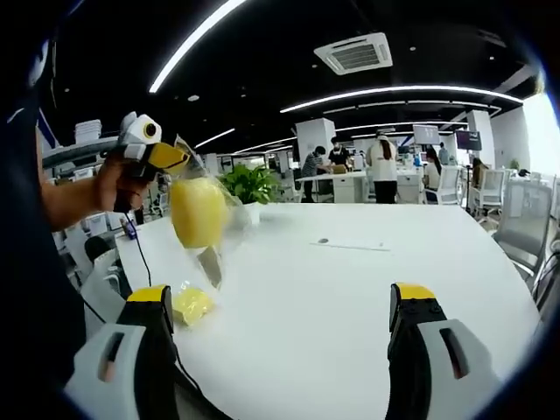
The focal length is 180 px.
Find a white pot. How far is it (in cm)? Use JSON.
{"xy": [254, 209], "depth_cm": 93.3}
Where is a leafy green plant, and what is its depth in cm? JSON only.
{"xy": [254, 185], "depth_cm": 88.3}
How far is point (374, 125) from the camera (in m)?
5.128
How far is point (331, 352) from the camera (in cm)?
21.7
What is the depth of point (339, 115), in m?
5.034
